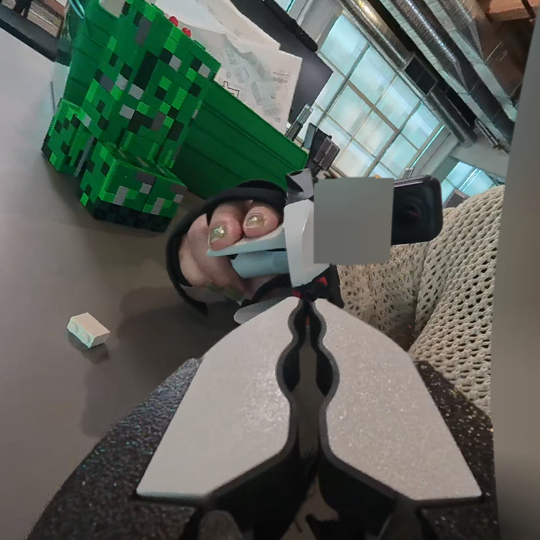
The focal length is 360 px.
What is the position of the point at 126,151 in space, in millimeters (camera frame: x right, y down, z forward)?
(-111, -90, 325)

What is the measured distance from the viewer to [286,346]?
97 mm

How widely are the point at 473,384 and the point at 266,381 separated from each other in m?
0.230

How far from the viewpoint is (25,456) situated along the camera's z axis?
129 mm

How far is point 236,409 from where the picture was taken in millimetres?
78

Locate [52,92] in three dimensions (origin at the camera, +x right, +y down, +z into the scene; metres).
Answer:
(-0.264, -0.211, 0.525)

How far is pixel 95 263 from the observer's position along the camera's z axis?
25.8 centimetres

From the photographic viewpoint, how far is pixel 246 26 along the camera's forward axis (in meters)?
0.555

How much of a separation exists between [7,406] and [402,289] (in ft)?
1.132

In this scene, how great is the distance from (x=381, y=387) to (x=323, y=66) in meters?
5.825

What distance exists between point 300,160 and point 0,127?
32.9cm

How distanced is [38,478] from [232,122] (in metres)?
0.425

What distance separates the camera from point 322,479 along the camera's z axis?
2.79 inches

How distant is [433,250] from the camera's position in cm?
36.6

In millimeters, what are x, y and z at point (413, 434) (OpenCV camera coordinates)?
(30, 35, 67)

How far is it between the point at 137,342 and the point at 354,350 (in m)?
0.155

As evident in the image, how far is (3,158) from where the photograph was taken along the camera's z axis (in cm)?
30.9

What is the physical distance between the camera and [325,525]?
0.166m
